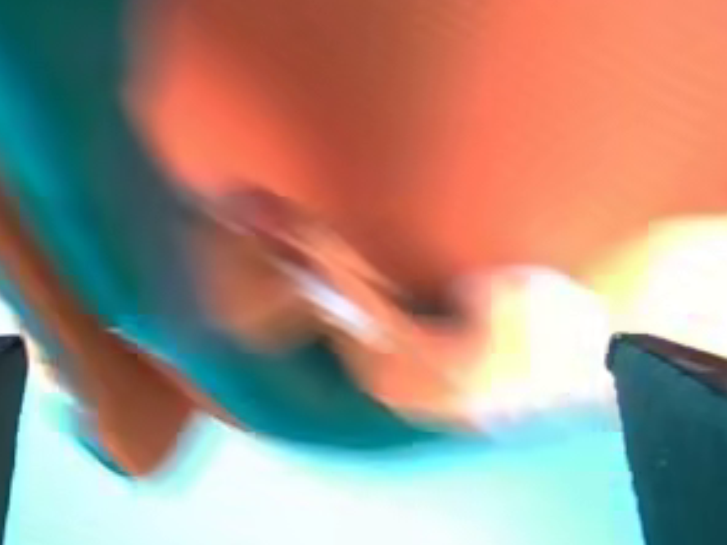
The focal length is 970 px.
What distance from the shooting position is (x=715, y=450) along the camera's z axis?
10.5 cm

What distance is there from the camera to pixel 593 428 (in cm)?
26.7

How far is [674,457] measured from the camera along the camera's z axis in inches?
4.52

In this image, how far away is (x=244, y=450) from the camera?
11.43 inches

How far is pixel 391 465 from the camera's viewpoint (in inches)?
10.89

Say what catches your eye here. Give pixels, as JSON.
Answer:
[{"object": "orange panel", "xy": [502, 45]}]
